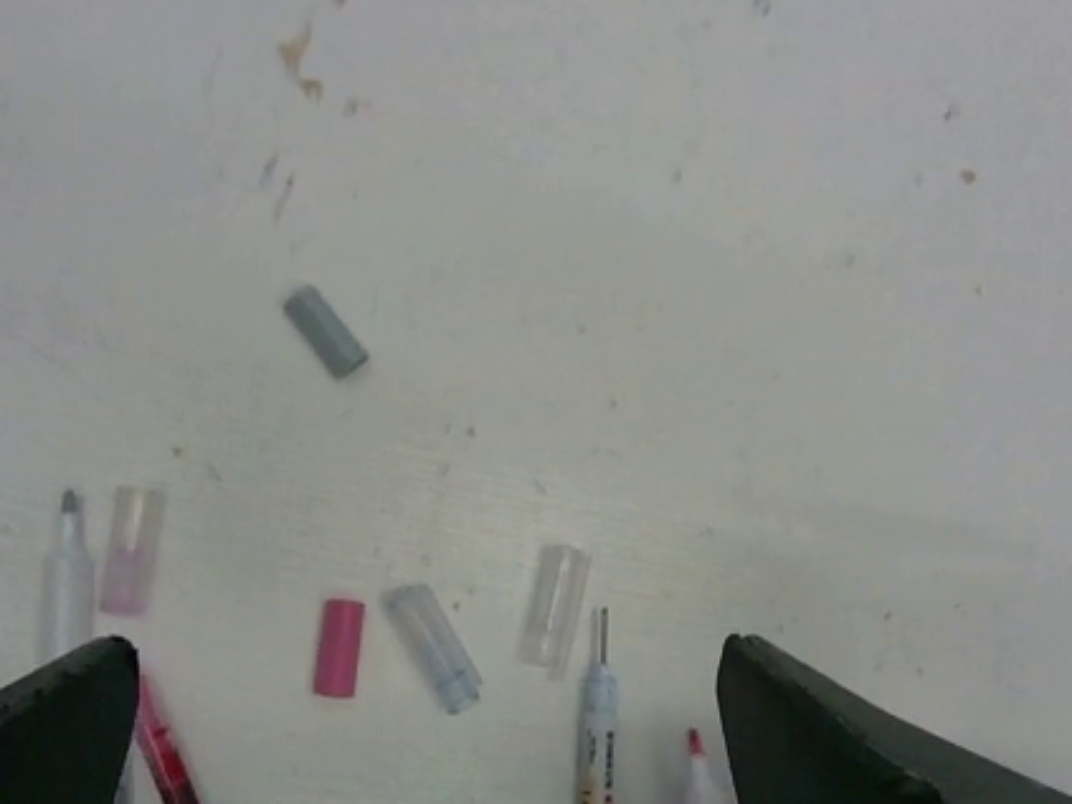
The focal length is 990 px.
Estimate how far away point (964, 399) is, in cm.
38.1
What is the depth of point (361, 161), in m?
0.334
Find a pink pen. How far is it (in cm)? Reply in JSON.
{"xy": [155, 736], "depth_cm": 29.2}
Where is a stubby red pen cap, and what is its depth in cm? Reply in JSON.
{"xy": [340, 615], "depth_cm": 30.9}
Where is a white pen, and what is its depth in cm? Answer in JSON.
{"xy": [599, 703], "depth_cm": 32.3}
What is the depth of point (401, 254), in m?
0.333
